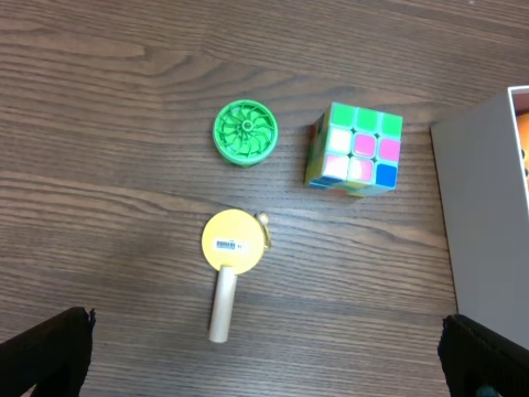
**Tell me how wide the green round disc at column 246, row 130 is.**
I'd estimate 51 mm.

